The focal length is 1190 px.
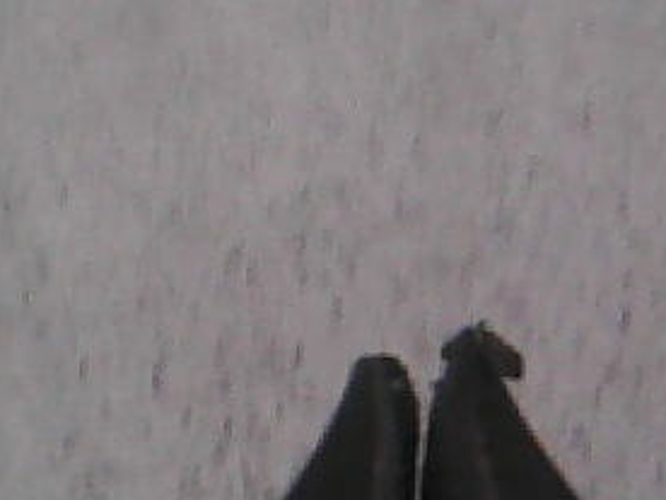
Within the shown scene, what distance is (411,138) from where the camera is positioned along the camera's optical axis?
278mm

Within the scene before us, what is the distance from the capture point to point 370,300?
0.762 ft

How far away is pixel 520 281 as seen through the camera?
0.753ft

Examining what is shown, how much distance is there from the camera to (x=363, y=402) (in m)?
0.10

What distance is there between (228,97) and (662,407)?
15.3 centimetres

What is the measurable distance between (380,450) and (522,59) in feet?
0.73

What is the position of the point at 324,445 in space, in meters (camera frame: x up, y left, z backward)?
(-0.015, 0.001, -0.097)

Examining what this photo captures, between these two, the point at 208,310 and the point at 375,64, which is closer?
the point at 208,310

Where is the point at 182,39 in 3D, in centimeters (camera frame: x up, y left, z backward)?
(6.1, 4.4, -34.3)

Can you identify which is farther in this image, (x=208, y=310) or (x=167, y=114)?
(x=167, y=114)

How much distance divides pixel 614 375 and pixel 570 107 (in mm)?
92

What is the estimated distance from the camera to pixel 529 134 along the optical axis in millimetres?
272

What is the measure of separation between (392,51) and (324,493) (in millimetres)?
239

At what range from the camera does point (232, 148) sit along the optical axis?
11.29 inches

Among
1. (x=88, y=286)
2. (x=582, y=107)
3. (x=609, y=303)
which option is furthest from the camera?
(x=582, y=107)

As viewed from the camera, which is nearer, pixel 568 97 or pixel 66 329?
pixel 66 329

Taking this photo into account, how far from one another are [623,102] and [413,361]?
97 mm

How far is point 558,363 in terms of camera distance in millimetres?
210

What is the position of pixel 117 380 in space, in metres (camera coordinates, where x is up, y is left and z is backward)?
(-0.023, 0.039, -0.226)

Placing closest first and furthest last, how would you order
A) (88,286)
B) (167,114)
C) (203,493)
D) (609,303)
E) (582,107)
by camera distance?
(203,493) < (609,303) < (88,286) < (582,107) < (167,114)

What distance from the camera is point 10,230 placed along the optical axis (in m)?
0.27

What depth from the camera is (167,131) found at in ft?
0.98

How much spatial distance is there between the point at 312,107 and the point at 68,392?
103 millimetres
